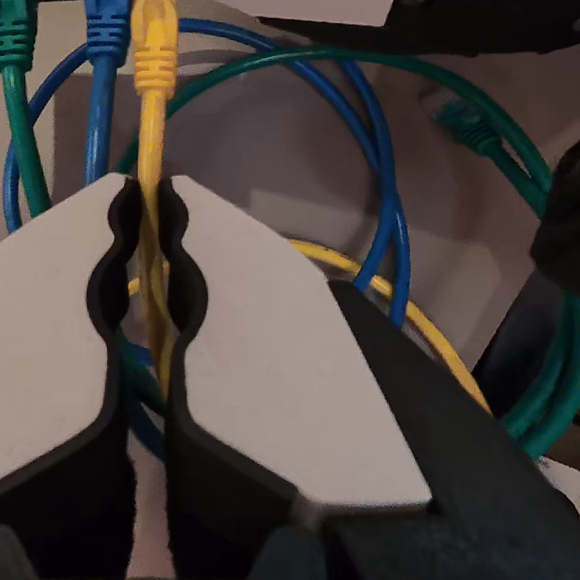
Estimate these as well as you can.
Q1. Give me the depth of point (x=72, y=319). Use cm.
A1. 8.2

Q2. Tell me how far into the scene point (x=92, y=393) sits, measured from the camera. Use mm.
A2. 73

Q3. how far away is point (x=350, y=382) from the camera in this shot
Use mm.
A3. 82

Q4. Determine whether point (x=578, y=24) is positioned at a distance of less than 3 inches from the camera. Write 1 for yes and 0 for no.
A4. 0

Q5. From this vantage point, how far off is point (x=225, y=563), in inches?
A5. 9.4

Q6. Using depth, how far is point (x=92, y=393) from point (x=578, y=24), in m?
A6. 0.172

